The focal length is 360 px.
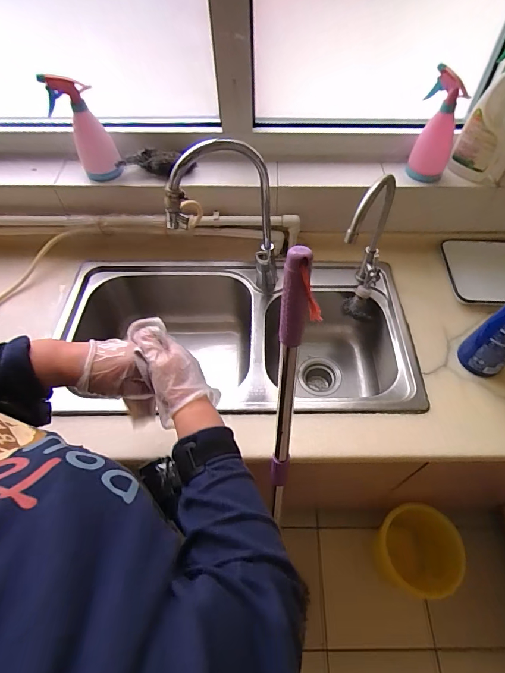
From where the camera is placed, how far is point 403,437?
63.8 centimetres

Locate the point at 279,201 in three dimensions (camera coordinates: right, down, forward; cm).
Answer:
(6.6, -31.8, 85.1)

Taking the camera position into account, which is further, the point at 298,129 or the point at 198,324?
the point at 198,324

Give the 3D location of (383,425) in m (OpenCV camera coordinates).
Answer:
(0.246, 0.165, 0.656)

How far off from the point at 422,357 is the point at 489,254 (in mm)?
343

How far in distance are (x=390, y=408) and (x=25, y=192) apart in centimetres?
91.4

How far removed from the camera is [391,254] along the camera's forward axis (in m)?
0.90

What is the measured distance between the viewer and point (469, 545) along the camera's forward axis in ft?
4.03

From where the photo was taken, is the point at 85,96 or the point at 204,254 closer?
the point at 85,96

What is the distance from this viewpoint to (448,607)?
1.12 meters

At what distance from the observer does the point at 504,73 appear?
651mm

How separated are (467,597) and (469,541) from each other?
6.72 inches

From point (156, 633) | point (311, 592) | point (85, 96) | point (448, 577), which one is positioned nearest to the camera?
point (156, 633)

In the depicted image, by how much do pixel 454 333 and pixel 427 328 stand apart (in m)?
0.06

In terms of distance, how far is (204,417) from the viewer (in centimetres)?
43.3

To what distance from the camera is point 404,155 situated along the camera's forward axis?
818 millimetres

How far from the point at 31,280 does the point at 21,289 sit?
0.03m

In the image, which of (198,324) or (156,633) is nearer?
(156,633)

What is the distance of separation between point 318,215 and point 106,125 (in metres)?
0.52

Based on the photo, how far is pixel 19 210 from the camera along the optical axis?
87.0 cm

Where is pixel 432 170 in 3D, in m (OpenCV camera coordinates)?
(0.433, -0.397, 0.840)

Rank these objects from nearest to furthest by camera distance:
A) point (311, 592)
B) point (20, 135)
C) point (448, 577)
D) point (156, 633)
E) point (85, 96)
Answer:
point (156, 633), point (85, 96), point (20, 135), point (448, 577), point (311, 592)

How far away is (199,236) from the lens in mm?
889
